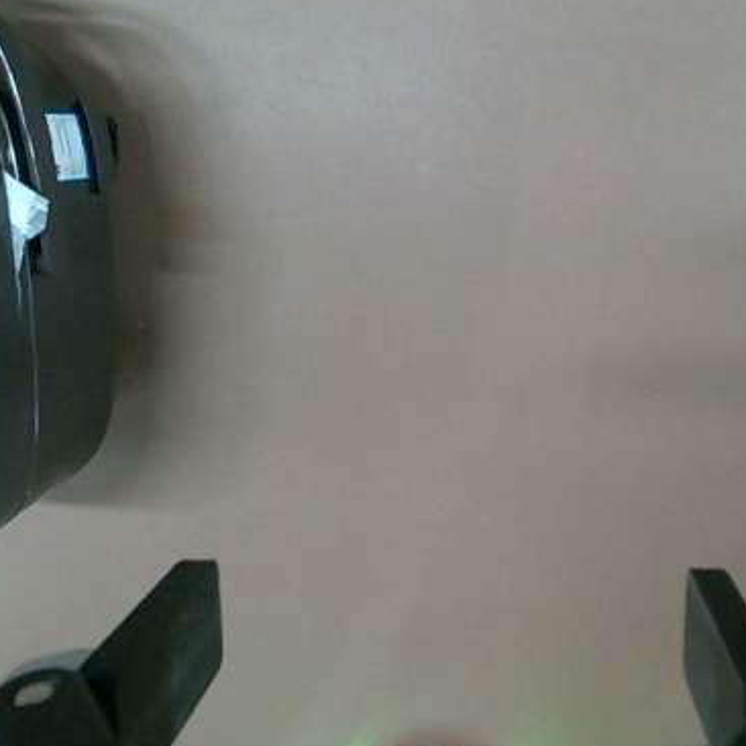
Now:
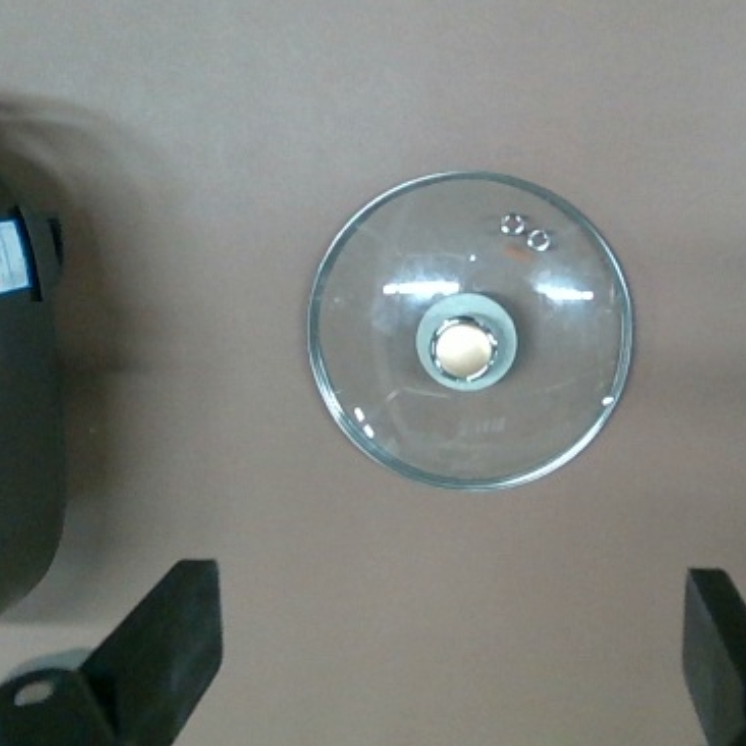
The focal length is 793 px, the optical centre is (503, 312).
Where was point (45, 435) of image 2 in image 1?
[98, 322]
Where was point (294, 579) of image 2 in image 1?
[324, 476]
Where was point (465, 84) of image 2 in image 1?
[508, 1]
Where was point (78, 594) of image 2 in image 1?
[123, 478]
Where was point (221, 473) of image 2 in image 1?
[259, 371]
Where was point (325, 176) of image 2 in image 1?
[368, 87]
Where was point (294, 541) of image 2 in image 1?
[326, 439]
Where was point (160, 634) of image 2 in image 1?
on the gripper
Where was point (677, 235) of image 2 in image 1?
[708, 159]
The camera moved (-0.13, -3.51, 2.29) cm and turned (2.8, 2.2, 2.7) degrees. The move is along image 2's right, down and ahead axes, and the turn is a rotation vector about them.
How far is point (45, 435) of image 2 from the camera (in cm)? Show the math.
In image 1: (98, 322)
Lens distortion: small
With the camera's turn undone = (98, 322) rotated by (-2.8, -2.2, -2.7) degrees = (60, 382)
Parallax in y = 382 - 435 = -53 px
Pixels from centre = 382 - 312 = 70 px
Depth = (focal length * move down - pixels from centre * move ahead) / parallax = (793 * (-3.51) - 70 * 2.29) / (-53) = (-2783.43 - 160.3) / (-53) = -2943.73 / (-53) = 55.5 cm
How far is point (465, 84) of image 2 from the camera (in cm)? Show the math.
In image 1: (508, 1)
Lens distortion: small
With the camera's turn undone = (508, 1) rotated by (-2.8, -2.2, -2.7) degrees = (464, 45)
Parallax in y = 45 - 84 = -39 px
Pixels from centre = 45 - 312 = -267 px
Depth = (focal length * move down - pixels from centre * move ahead) / parallax = (793 * (-3.51) - (-267) * 2.29) / (-39) = (-2783.43 - (-611.43)) / (-39) = -2172 / (-39) = 55.7 cm
